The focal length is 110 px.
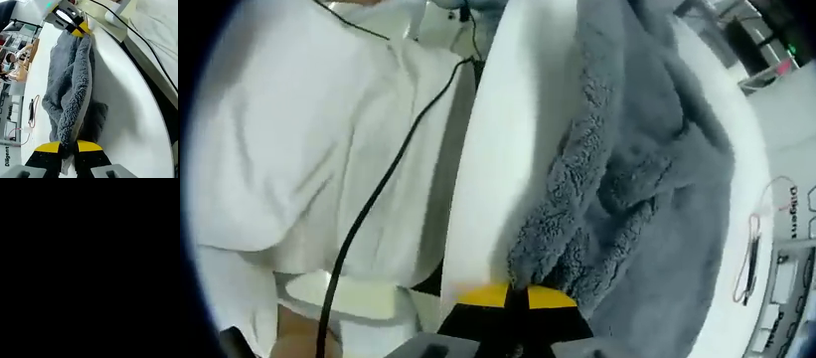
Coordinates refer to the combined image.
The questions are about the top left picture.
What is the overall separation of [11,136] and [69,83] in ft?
7.805

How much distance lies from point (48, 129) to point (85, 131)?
226 mm

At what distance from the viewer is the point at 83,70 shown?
17.7 centimetres

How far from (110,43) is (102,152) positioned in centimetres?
20.9

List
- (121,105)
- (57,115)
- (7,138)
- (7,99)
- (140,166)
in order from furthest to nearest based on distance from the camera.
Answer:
(7,99) > (7,138) > (57,115) > (121,105) > (140,166)

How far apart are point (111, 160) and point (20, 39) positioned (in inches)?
179.98

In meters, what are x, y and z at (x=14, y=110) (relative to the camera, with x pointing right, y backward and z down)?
(-1.755, -2.002, 0.507)

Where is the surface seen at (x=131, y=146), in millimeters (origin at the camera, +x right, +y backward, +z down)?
(66, -128, 81)

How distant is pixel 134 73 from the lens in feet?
0.519

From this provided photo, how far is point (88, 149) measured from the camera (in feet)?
0.272

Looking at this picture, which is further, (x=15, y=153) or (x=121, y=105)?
(x=15, y=153)

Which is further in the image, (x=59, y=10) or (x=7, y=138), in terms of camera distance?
(x=7, y=138)

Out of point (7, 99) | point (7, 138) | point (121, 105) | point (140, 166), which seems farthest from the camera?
point (7, 99)

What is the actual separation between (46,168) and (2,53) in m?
3.933

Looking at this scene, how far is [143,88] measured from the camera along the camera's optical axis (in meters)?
0.141

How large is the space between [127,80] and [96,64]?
0.095 m

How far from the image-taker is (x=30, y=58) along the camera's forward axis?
1300 millimetres

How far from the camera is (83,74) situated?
16.6cm

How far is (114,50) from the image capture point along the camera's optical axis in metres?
0.203

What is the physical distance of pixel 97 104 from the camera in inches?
7.90

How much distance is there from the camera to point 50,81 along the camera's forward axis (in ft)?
1.203

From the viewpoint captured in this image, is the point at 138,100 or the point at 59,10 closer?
the point at 138,100

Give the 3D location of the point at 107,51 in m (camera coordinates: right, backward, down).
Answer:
(0.042, -0.219, -0.081)
